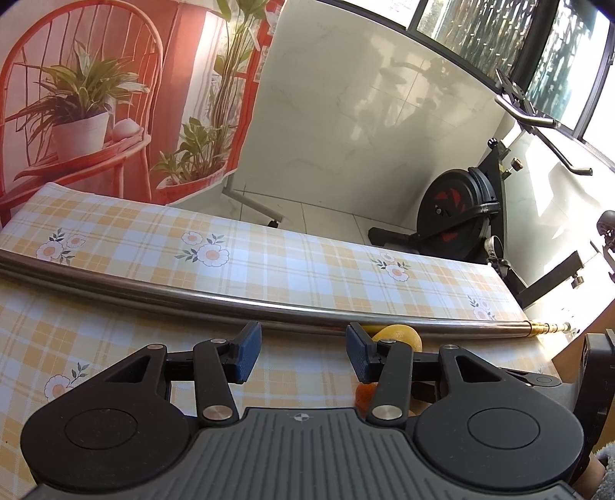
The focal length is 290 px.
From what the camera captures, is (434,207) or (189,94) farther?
(434,207)

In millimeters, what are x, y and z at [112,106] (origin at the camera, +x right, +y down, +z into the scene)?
(-399, -324, 443)

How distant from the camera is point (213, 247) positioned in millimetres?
343

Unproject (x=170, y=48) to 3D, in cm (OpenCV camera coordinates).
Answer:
(-30.6, -49.2, 48.2)

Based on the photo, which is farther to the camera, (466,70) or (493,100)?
(493,100)

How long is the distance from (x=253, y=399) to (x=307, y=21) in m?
1.26

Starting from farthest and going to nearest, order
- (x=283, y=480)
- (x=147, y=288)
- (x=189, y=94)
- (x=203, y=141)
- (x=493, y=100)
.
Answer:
(x=493, y=100) > (x=203, y=141) > (x=189, y=94) > (x=147, y=288) > (x=283, y=480)

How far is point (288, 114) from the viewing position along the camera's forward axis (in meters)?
1.13

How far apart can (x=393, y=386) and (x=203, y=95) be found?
34.25 inches

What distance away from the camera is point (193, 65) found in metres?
0.59

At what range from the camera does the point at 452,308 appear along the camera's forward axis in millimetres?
400

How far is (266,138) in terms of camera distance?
1197 mm

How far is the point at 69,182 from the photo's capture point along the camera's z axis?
437 mm

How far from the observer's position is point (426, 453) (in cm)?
4.3

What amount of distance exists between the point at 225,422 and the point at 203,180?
0.99 meters

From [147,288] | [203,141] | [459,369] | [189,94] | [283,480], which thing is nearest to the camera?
[283,480]

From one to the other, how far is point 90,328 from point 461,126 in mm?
1649

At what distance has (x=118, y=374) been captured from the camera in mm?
70

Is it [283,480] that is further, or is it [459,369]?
[459,369]

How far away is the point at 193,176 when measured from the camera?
0.87 metres

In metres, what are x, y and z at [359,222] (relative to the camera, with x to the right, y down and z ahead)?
(0.311, -0.204, 1.515)

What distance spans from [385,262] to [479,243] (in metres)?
0.81

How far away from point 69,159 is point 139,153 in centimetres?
21.3
